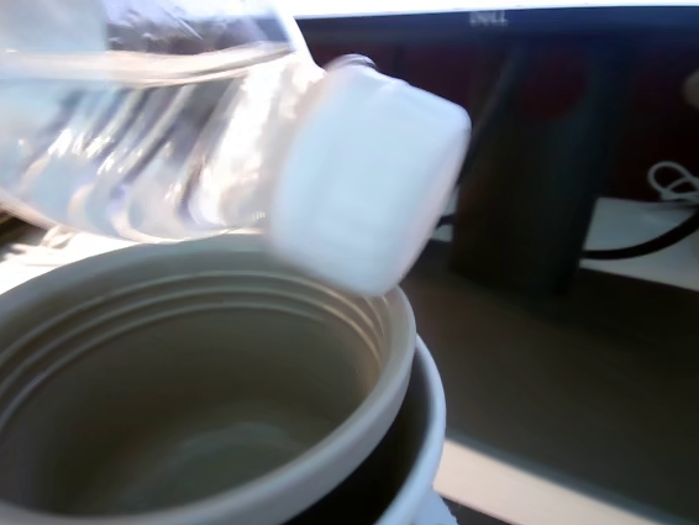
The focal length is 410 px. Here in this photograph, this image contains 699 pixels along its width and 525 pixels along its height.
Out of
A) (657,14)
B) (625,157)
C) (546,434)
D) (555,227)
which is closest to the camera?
(657,14)

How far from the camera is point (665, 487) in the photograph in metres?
0.15

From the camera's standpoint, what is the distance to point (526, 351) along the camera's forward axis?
0.21 metres

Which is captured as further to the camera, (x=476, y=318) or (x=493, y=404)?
(x=476, y=318)

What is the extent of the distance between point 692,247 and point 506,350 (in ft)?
0.66

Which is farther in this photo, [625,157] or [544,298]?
[625,157]

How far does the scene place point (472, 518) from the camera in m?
0.14

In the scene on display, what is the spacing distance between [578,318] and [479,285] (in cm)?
5.7

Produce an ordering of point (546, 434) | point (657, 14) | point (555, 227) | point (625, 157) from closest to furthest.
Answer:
point (657, 14) < point (546, 434) < point (555, 227) < point (625, 157)

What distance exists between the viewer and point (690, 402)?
177 millimetres

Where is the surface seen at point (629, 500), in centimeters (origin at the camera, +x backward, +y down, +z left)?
(-14.3, 8.4, -9.9)

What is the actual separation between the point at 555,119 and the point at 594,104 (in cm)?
1.7

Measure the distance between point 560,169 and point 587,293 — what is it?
0.272 feet

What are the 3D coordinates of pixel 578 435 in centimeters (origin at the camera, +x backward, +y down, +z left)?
(-16.6, 7.0, -9.2)

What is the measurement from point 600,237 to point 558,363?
17.3 cm

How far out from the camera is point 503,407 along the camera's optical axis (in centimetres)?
18.0

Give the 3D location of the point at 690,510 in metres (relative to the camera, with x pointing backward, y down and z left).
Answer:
(-0.138, 0.085, -0.117)

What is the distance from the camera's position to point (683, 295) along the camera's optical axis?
243 mm

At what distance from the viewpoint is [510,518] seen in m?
0.14

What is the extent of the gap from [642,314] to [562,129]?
11.3 cm

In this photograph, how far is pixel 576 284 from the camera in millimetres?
258

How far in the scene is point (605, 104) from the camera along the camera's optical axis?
19.6 centimetres
